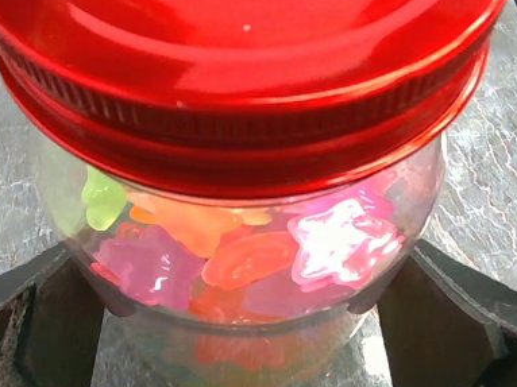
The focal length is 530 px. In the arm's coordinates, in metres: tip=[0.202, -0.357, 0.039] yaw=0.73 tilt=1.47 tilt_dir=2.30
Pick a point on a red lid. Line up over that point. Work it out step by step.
Red lid: pixel (258, 20)
Spot straight below the gripper: (243, 231)
Offset right in the picture ~ 0.007 m
Offset up in the picture ~ -0.029 m (as if seen from straight overhead; perspective puts the point's pixel above the landing spot)
Picture right, in the arm's axes = (cos(yaw), sin(yaw)) = (cos(0.73), sin(0.73)) = (0.745, 0.667)
Picture up, in the arm's axes = (-sin(yaw), cos(yaw)) = (-0.667, 0.745)
Move = offset right * picture right + offset up * picture up = 0.007 * (0.745, 0.667) + (-0.029) * (-0.667, 0.745) = (0.025, -0.017) m
Goal = tip + move = (0.202, -0.357) + (0.025, -0.017) = (0.227, -0.374) m
Length of the move = sqrt(0.025**2 + (-0.017)**2) = 0.030 m
Lined up to begin with (within 0.02 m)? 0.030 >= 0.02, so no
